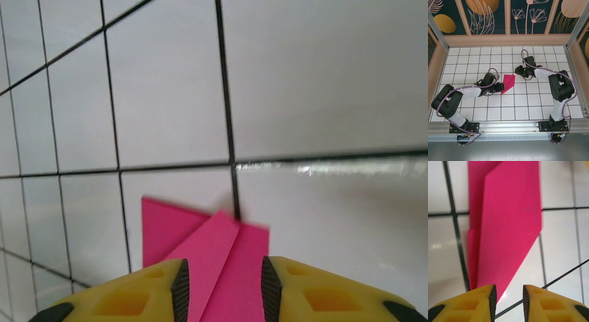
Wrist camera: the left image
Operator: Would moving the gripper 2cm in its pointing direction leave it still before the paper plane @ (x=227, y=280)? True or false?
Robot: True
